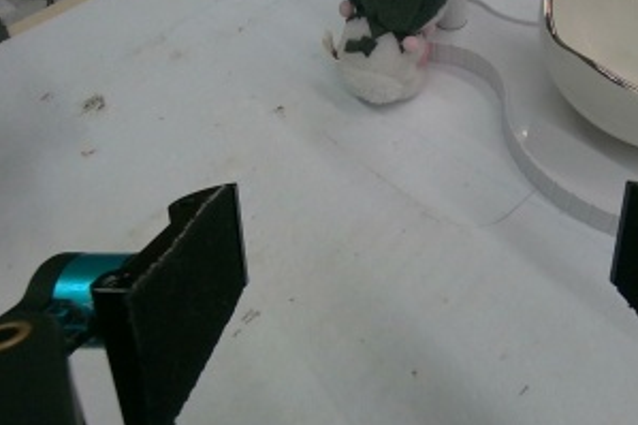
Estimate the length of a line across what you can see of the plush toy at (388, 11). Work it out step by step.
True span: about 5.2 cm
Opposite edges: (346, 0), (435, 24)
Apparent span = sqrt((435 - 346)^2 + (24 - 0)^2) = 92 px
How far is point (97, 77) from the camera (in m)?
0.373
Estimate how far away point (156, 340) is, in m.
0.069
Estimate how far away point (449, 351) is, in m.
0.195
